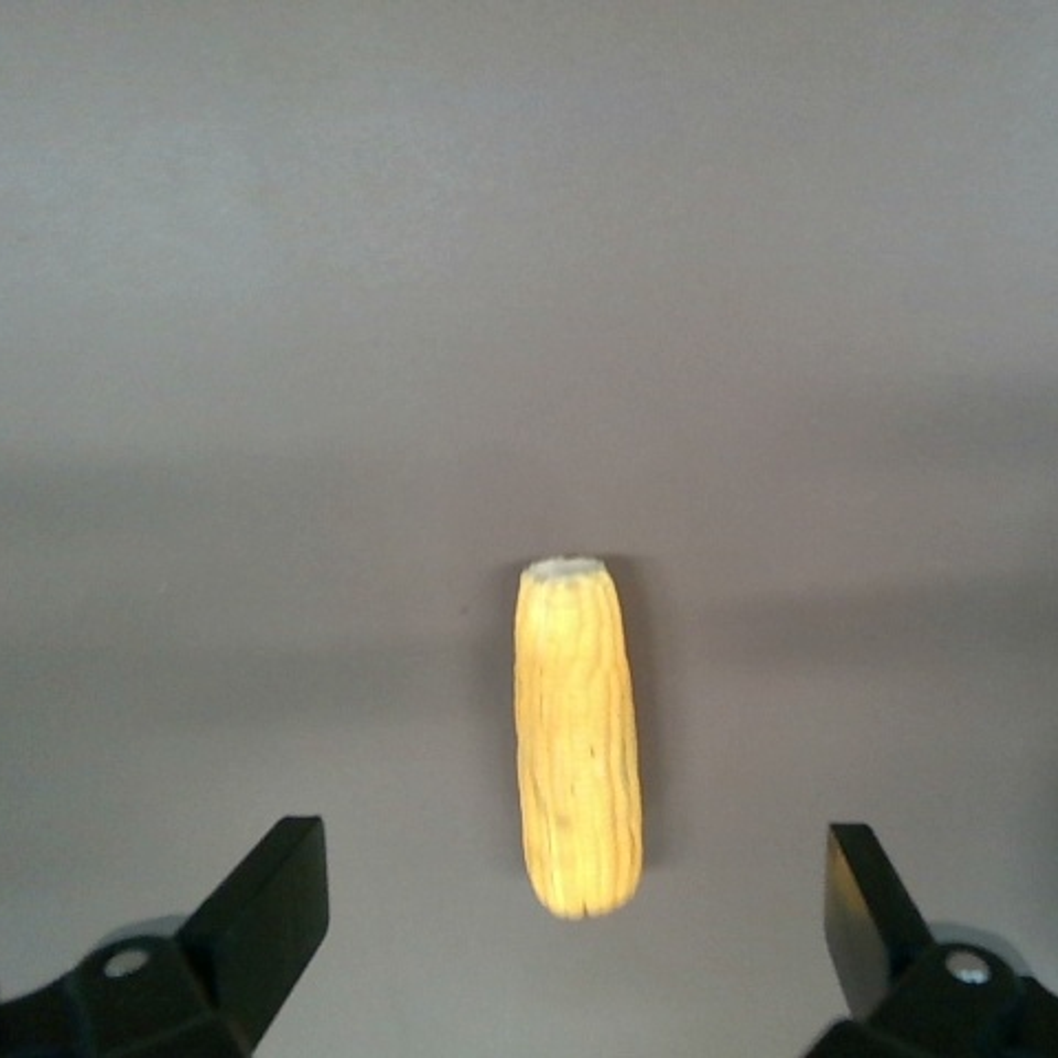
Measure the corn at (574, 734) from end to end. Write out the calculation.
True size: about 15.7 cm
Edges: (561, 558), (589, 916)
Size in pixels = sqrt((589 - 561)^2 + (916 - 558)^2) = 359 px
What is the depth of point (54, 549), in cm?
36.4
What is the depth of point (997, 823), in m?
0.39
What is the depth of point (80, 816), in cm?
40.2
